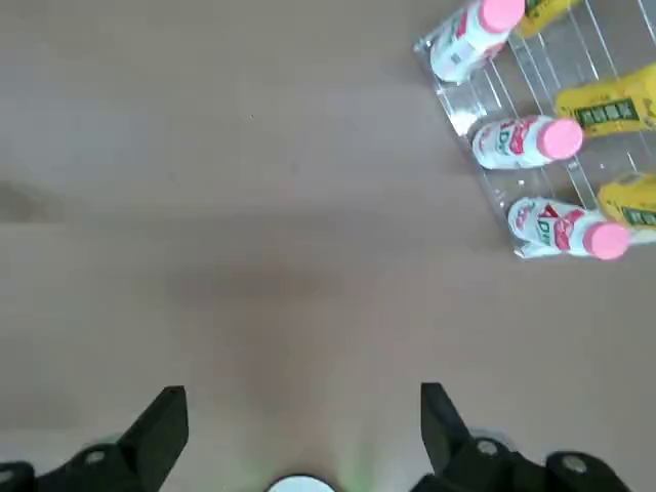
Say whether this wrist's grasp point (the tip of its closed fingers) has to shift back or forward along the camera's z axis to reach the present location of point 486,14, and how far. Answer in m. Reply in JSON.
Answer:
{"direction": "forward", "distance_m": 0.219}

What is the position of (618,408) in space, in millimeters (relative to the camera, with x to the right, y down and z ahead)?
(492, 273, 670)

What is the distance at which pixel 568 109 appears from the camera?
45.5cm

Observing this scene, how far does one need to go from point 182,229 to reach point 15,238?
284mm

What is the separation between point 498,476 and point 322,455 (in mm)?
712

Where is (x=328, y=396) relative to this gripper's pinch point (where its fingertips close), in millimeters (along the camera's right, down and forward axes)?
(7, 204, 534)

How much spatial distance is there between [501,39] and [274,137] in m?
0.329

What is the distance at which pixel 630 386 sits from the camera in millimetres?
660

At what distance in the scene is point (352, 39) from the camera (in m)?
0.563

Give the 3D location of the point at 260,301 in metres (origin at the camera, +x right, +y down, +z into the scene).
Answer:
(-0.113, 0.089, 0.657)

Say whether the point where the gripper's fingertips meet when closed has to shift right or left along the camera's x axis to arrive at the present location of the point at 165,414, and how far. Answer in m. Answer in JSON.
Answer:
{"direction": "left", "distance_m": 0.041}

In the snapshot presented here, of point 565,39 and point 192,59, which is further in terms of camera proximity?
point 192,59

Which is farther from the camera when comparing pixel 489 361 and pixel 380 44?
pixel 489 361

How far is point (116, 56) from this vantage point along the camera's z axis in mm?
582

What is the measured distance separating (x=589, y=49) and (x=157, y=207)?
0.654 m

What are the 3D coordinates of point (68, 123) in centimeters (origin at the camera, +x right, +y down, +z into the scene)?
(-40.2, -19.2, 60.6)

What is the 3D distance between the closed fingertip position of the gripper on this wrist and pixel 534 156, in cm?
38.7

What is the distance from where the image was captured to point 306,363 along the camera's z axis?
2.222 feet

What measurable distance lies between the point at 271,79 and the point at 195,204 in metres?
0.224

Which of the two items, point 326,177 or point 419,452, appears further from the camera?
point 419,452

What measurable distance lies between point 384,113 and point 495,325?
38.3cm

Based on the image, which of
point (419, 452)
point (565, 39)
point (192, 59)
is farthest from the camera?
point (419, 452)

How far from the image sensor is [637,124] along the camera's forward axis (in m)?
0.367

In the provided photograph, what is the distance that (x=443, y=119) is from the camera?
22.90 inches

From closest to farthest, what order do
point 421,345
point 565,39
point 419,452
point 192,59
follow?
point 565,39 < point 192,59 < point 421,345 < point 419,452

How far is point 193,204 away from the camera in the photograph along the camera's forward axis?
626mm

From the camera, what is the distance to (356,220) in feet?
2.036
